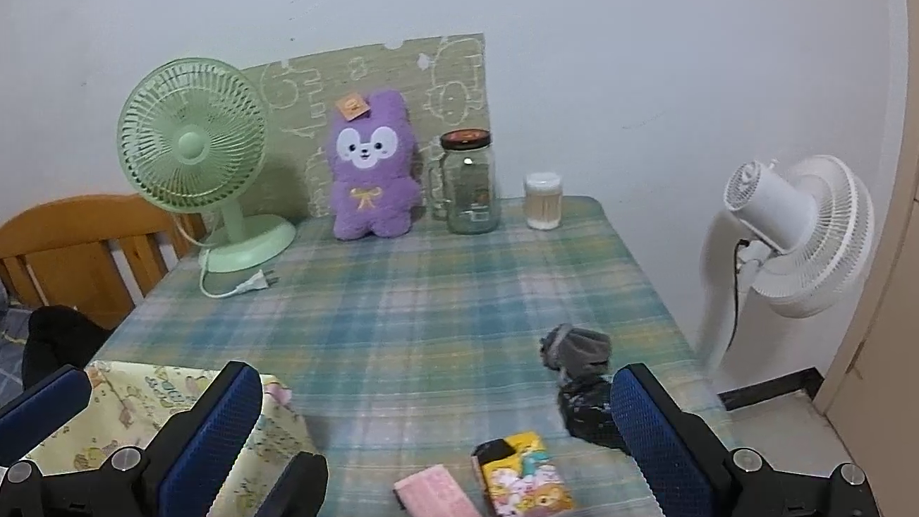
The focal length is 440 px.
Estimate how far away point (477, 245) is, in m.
0.60
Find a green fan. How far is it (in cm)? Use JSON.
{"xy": [193, 123], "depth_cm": 48.1}
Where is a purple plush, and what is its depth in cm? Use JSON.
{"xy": [374, 196], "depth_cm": 62.3}
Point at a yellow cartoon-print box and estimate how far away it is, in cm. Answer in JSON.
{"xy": [527, 495], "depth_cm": 24.4}
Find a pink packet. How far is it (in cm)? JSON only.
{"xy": [440, 508], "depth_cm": 25.6}
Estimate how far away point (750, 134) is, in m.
0.64
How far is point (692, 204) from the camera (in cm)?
71.9
